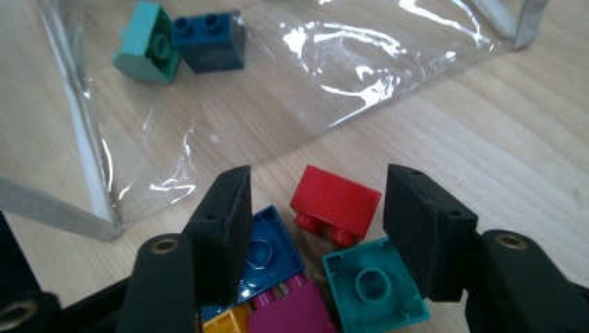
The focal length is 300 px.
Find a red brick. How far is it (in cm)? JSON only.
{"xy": [336, 201], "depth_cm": 11.8}
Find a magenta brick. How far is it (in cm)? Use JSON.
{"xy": [292, 312], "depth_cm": 12.0}
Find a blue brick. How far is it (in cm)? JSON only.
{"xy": [271, 253], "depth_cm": 13.3}
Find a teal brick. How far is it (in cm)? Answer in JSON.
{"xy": [371, 292], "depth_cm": 12.0}
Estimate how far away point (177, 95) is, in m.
0.181
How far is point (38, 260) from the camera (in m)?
0.161
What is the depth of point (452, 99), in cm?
15.6
